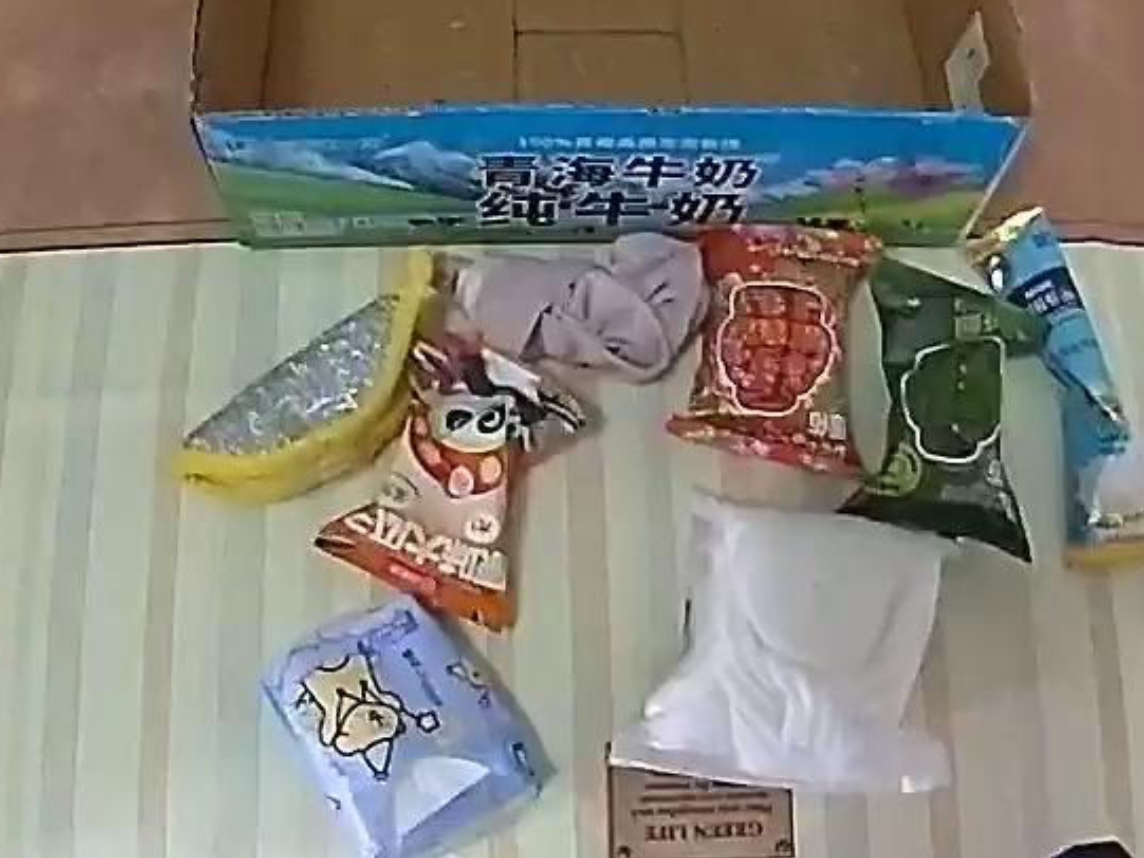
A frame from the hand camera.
Question: If the white plastic bag at pixel 796,664 is your reference, is the lilac cloth at pixel 595,315 up or down in this image?
Answer: Up.

Question: Is the blue tissue pack at pixel 404,738 narrow enough for a parallel gripper with a 10 centimetres stroke? Write 1 for yes and 0 for no.
Answer: 1

Question: To bring the yellow-edged pouch to the lilac cloth at pixel 595,315, is the motion to the right or to the left in the image?
Answer: Right.

Question: Would a person carrying the blue tissue pack at pixel 404,738 over to the blue tube pack at pixel 1071,389 have to move it toward the right or the left side of the photo?
Answer: Right.

Question: Which way, up or down in the image, would the small brown plaque have to slide to end up at the white plastic bag at pixel 796,664?
Answer: Up.

Question: The blue tube pack at pixel 1071,389: which way does the white plastic bag at pixel 796,664 have to move to get there, right or left?
Answer: Right.

Question: To get to the orange cow-print bag at pixel 457,495 in this view, which way must the green bag at pixel 944,411 slide, left or right?
Answer: Left.

